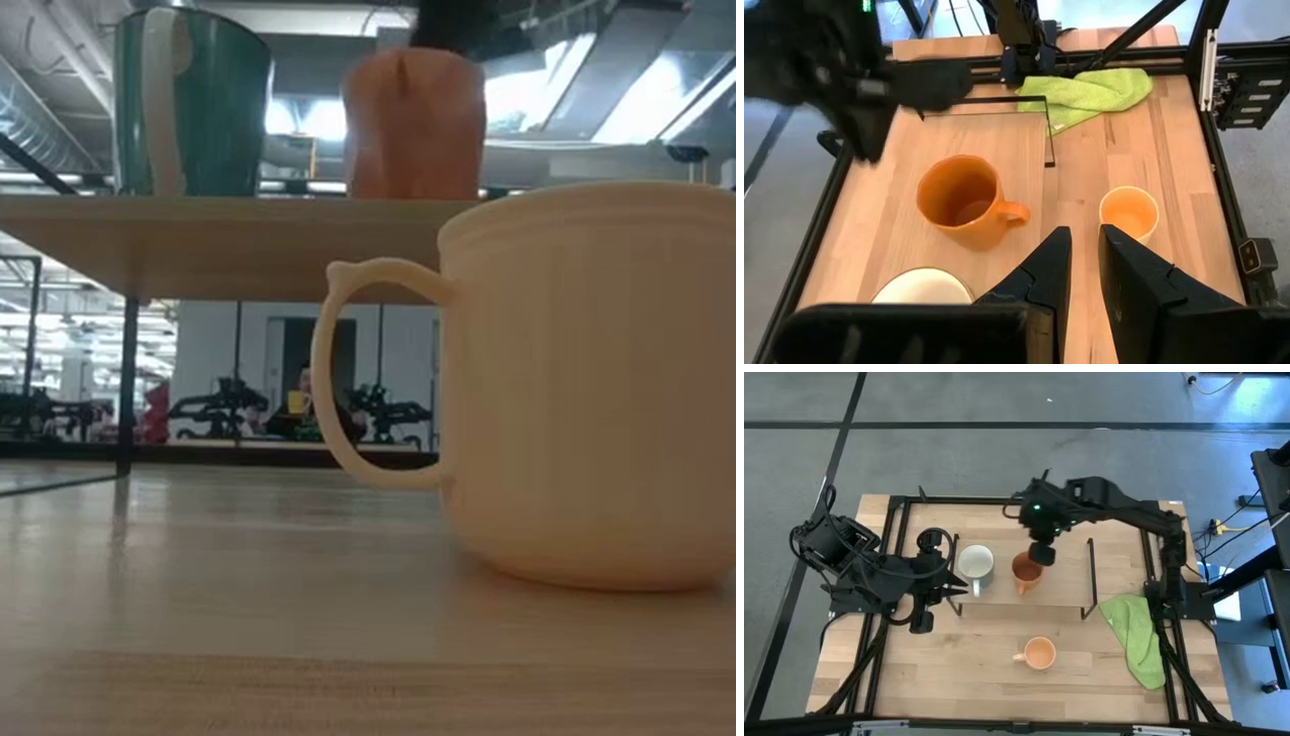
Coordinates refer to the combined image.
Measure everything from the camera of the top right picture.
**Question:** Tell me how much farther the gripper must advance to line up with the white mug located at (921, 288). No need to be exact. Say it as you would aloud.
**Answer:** One hundred forty millimetres

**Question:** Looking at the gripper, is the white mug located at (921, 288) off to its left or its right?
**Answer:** Left

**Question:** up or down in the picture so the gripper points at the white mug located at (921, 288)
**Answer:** Down

